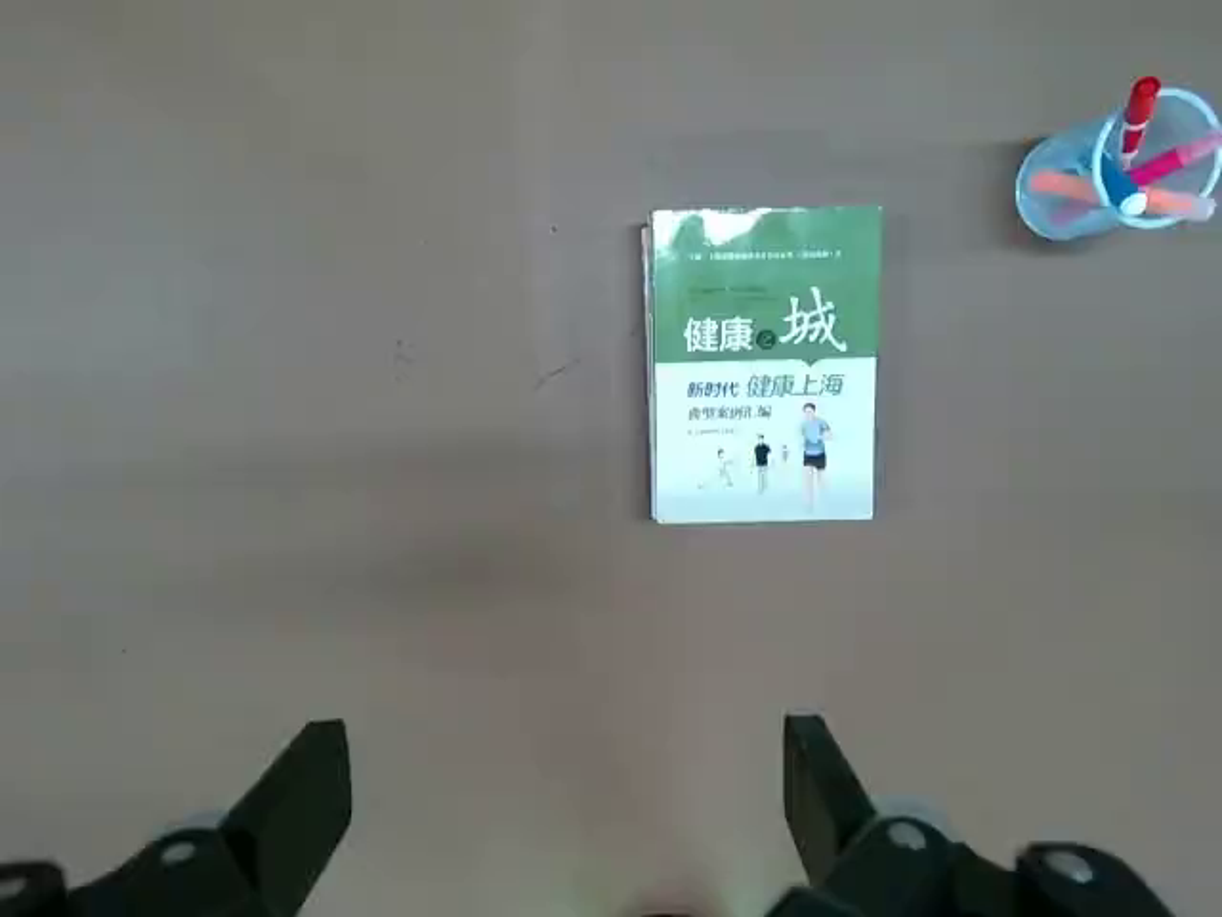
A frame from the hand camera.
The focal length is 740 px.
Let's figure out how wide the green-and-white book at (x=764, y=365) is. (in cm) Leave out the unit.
17.8
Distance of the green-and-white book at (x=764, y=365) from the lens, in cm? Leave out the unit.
57.1
